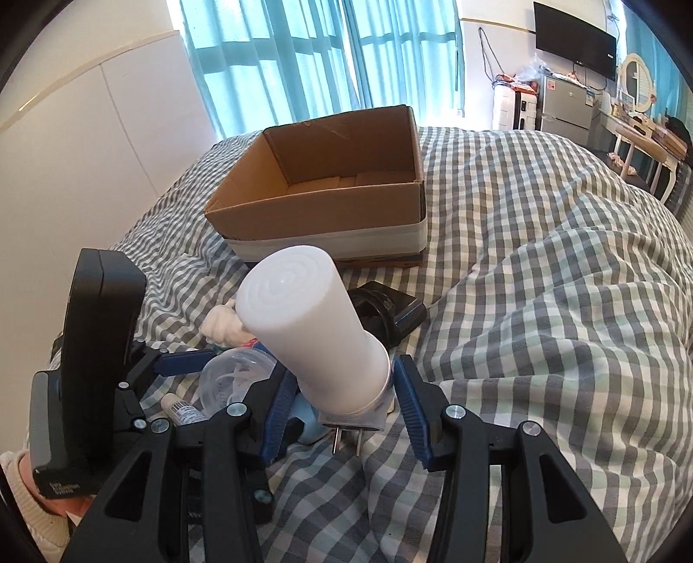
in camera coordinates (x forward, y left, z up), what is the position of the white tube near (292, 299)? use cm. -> 6.7, 1.4, -0.2
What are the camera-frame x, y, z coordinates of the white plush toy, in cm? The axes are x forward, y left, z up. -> 23.6, 11.9, -3.5
